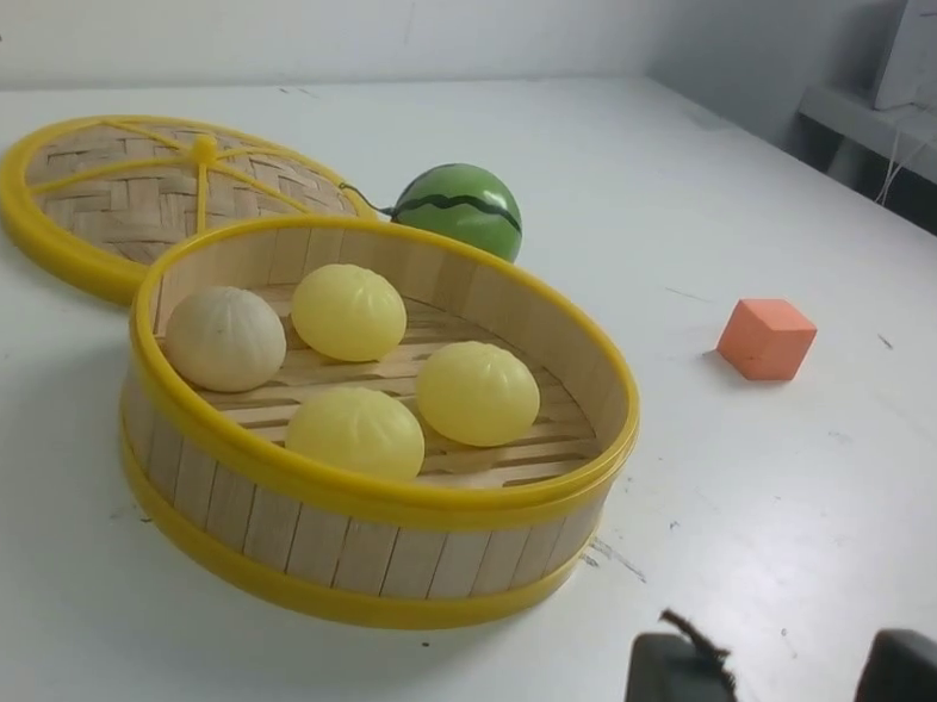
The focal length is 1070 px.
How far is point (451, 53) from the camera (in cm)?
95.0
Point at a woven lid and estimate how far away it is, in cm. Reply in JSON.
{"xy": [138, 180], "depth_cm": 58.0}
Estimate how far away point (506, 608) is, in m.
0.419
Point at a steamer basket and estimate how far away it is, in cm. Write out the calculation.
Pixel: (435, 552)
Endpoints: (130, 363), (610, 483)
Apparent size = sqrt((610 - 130)^2 + (483 - 363)^2) = 495 px
Physical size: about 18.9 cm
Distance from the camera = focal length * physical size / apparent size = 1070 * 18.9 / 495 = 40.9 cm
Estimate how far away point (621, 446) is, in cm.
42.0
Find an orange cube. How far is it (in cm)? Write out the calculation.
Pixel: (769, 331)
Endpoints: (746, 376), (786, 301)
Apparent size = sqrt((786 - 746)^2 + (376 - 301)^2) = 85 px
Physical size: about 5.1 cm
Distance from the camera = focal length * physical size / apparent size = 1070 * 5.1 / 85 = 64.2 cm
